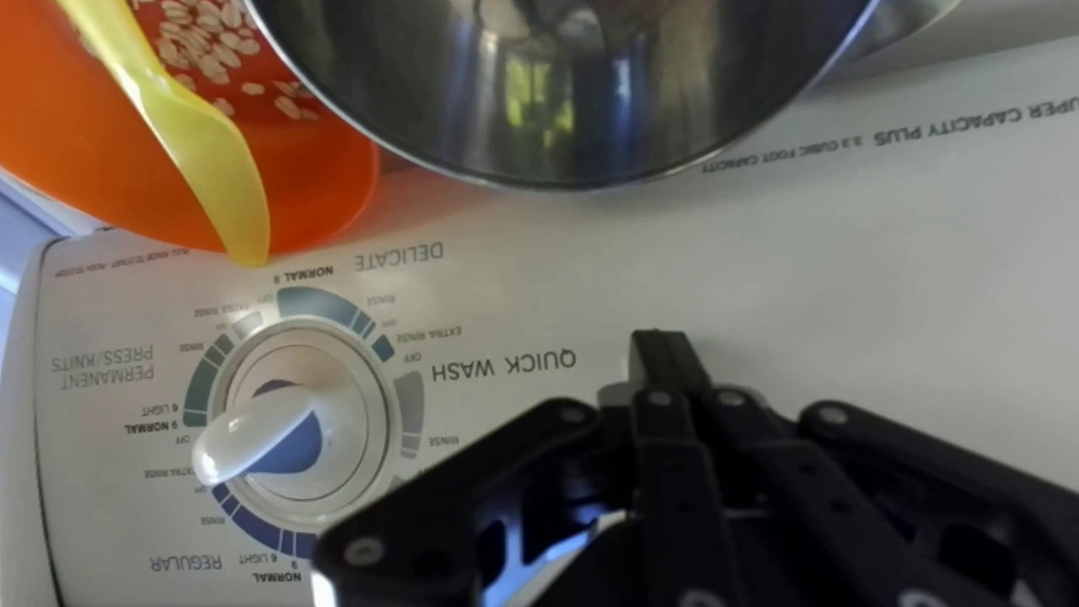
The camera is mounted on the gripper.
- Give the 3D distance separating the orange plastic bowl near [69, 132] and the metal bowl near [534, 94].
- About 15.3 cm
